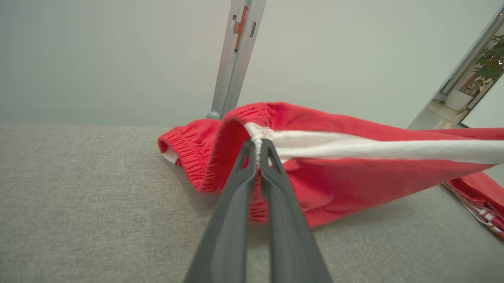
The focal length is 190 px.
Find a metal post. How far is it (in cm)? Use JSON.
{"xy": [236, 55], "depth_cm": 50.5}
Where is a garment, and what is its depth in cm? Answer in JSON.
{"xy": [354, 165], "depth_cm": 11.7}
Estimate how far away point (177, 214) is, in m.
0.154
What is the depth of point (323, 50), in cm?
57.2
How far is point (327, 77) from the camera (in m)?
0.635
